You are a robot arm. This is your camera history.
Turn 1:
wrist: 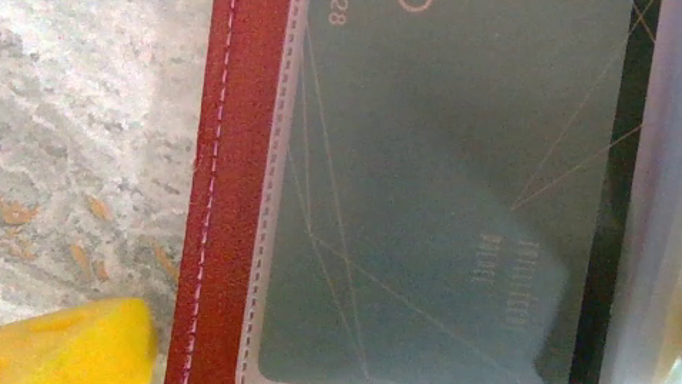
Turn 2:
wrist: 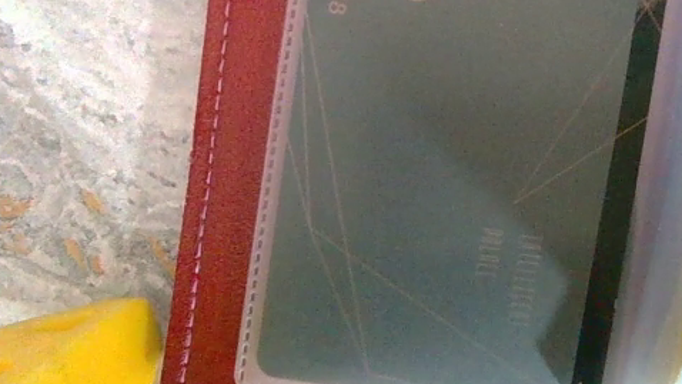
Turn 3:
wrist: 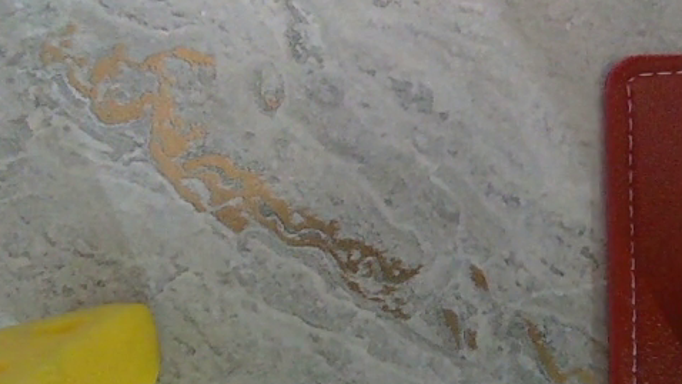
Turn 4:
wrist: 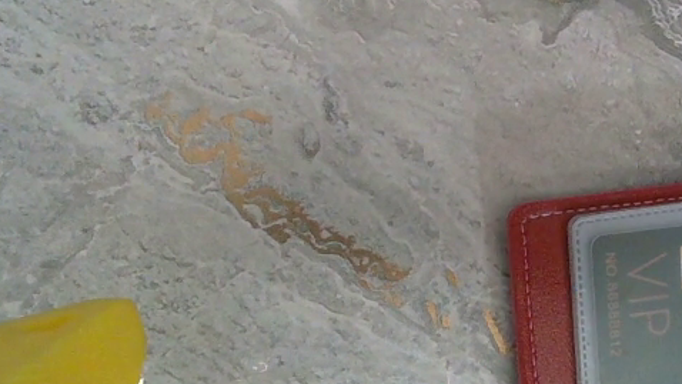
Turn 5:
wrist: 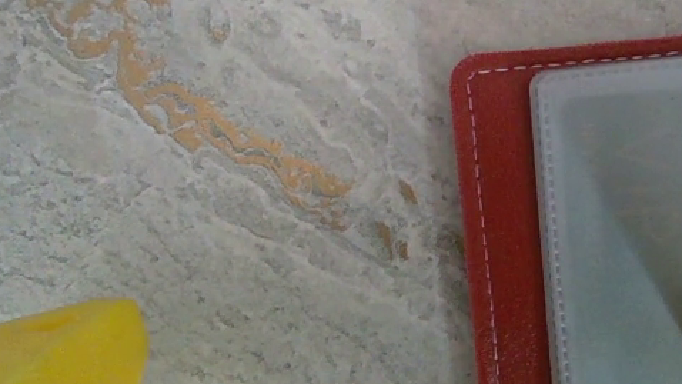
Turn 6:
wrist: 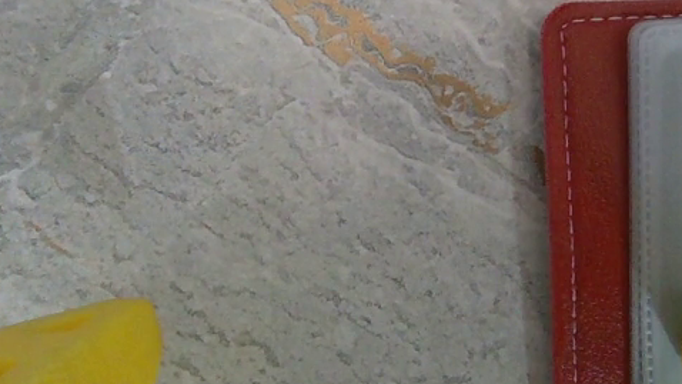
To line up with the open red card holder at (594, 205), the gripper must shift right.
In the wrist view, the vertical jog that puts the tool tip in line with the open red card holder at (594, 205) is 0.6 inches up.
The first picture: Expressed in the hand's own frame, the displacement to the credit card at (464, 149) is 0.3 inches right, 1.2 inches up and 0.3 inches forward.
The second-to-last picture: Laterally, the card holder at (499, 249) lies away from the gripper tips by 0.6 inches right.
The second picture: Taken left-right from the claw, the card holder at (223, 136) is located 1.2 inches left.
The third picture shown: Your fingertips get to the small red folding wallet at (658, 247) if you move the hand 1.6 inches right, 0.4 inches up and 0.3 inches forward.
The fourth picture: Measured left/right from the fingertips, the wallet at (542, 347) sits 1.2 inches right.
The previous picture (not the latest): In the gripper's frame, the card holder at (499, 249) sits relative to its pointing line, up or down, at 0.3 inches up.
